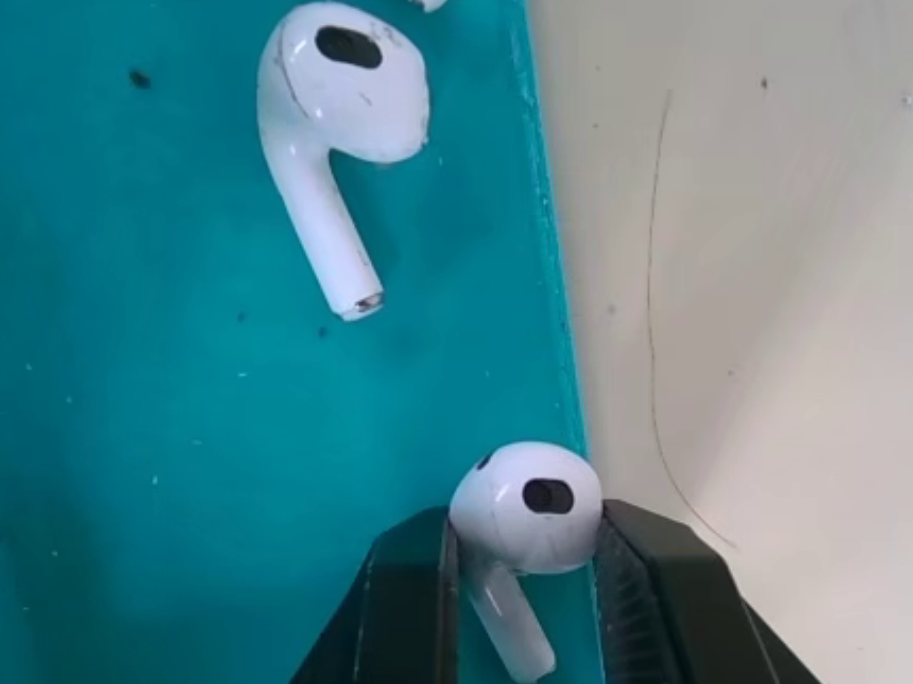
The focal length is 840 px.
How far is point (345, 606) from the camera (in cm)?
7.6
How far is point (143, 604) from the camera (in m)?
0.115
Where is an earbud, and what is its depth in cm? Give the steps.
Pixel: (342, 75)
Endpoints: (342, 5), (342, 317)
Size in the image = 317 - 5 = 312 px
Physical size ≈ 3.3 cm
Distance = focal length × physical size / size in the image = 840 × 3.3 / 312 = 8.9 cm
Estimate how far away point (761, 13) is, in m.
0.111
